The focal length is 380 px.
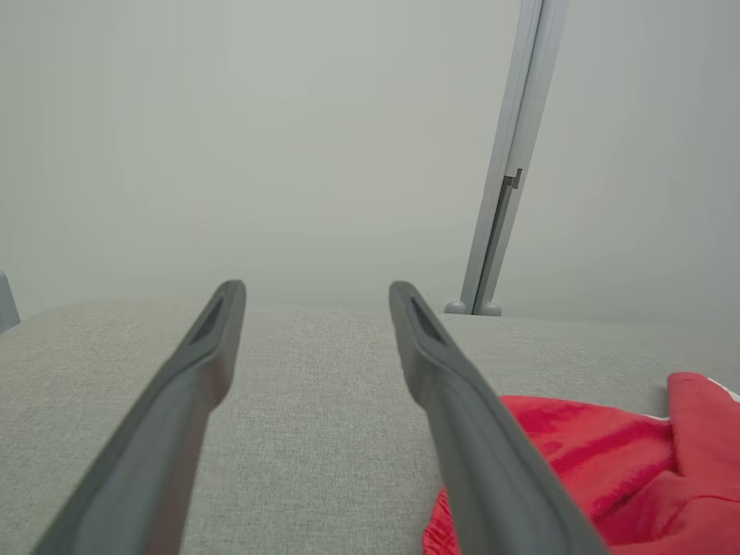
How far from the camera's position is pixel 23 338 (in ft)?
1.175

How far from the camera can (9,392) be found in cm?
27.8

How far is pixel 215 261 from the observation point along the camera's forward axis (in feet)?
2.405

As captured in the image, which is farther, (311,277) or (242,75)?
(311,277)

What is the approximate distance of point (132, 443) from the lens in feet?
0.187

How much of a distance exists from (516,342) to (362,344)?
0.542 feet

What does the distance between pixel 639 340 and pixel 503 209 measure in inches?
13.20

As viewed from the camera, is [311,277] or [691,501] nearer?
[691,501]

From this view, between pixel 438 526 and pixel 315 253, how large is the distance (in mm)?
577

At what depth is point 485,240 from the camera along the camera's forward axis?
74.2 centimetres

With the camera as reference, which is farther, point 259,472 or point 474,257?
point 474,257

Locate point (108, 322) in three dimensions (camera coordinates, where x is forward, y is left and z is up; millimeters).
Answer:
(392, 292, -51)

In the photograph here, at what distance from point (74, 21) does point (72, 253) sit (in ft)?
1.423

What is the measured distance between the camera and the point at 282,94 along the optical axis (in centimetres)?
61.0

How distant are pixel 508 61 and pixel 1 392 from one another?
29.93 inches

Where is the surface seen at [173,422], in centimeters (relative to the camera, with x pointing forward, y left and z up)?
(6.1, 3.3, -2.5)

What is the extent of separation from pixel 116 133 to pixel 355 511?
717 mm

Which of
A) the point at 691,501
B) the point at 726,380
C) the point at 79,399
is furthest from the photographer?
the point at 726,380

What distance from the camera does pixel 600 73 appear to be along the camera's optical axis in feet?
2.039

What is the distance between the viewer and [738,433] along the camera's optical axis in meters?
0.254

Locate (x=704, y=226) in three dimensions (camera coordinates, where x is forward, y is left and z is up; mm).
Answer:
(739, -612, 95)

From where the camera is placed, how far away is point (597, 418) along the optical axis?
28.1 cm

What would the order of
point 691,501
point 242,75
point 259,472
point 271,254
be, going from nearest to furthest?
point 691,501 < point 259,472 < point 242,75 < point 271,254
